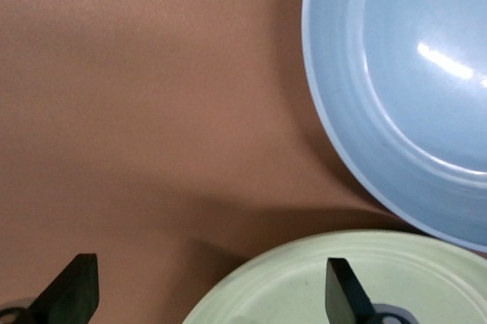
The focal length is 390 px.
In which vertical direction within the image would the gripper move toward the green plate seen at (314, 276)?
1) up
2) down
2
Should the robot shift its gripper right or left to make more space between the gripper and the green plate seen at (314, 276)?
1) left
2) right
1
